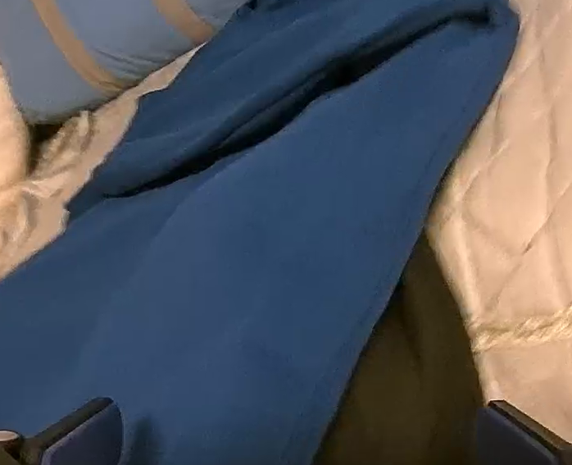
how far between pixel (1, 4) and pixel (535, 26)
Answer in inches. The Euclidean distance from pixel (1, 4) to pixel (535, 26) measures 35.6 in.
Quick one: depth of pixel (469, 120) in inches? The camera's distance to pixel (469, 120) comes out to 11.5 in.
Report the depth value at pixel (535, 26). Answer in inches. Along the camera's viewing axis, pixel (535, 26) is 12.9 in out.
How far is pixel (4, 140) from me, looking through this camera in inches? From the viewpoint of this photo, pixel (4, 140) is 37.3 in away.
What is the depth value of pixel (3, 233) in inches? By my estimate, pixel (3, 233) is 34.5 in from the camera.
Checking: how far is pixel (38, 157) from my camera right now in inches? The camera sees pixel (38, 157) at a depth of 39.6 in.
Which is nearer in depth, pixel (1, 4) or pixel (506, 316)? Of pixel (1, 4) and pixel (506, 316), the one in front from the camera's view is pixel (506, 316).
